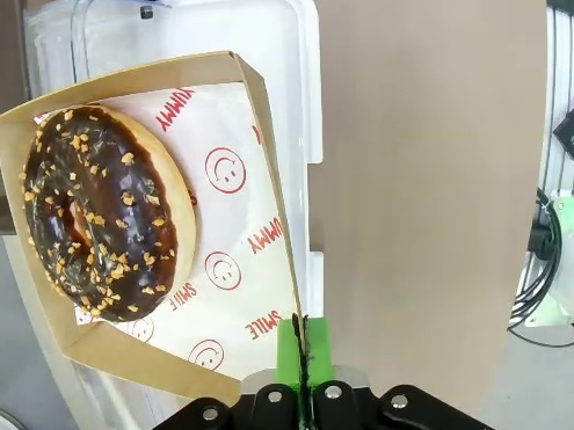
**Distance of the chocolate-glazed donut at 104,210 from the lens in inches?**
5.2 inches.

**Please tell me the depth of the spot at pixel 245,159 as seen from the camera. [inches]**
5.6 inches.

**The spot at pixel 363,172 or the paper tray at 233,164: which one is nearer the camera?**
The paper tray at 233,164.

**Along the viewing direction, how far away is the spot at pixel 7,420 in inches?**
85.0 inches.

